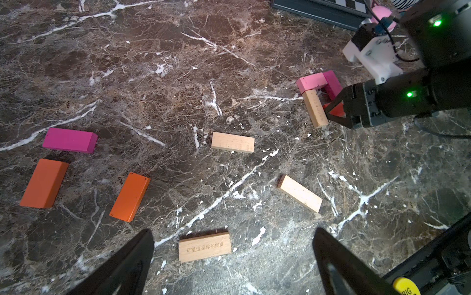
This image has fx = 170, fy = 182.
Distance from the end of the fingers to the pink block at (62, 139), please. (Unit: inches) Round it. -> I'd put it at 12 inches.
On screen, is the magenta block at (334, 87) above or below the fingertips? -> The magenta block at (334, 87) appears above the fingertips in the picture.
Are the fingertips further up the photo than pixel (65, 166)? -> No.
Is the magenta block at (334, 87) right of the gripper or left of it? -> Right!
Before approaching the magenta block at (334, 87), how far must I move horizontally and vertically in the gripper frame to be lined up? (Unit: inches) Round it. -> You'd move 9 inches right and 1 inch up.
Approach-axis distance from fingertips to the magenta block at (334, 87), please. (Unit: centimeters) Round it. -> About 31 centimeters along the axis.
